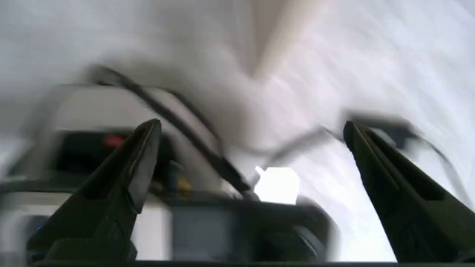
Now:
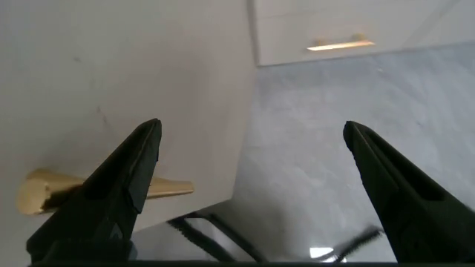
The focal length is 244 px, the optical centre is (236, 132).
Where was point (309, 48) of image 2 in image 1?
out of view
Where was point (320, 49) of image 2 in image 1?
out of view
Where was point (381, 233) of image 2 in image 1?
hidden
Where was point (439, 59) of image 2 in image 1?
out of view
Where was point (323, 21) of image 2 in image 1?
out of view
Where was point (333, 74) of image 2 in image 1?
out of view
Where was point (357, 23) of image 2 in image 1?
out of view
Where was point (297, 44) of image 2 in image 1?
out of view
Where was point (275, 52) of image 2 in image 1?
out of view
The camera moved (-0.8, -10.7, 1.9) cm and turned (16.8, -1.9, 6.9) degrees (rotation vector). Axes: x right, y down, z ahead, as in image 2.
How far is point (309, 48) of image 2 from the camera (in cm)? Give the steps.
Match in image 1: out of view, so can't triangulate
Estimated depth ≈ 60.1 cm
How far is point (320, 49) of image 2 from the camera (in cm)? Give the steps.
Match in image 1: out of view, so can't triangulate
Estimated depth ≈ 59.4 cm
